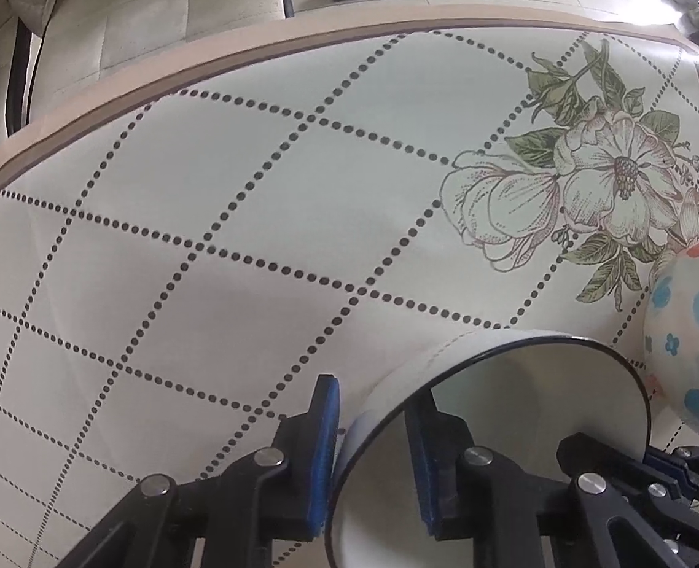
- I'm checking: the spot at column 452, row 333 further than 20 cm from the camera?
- no
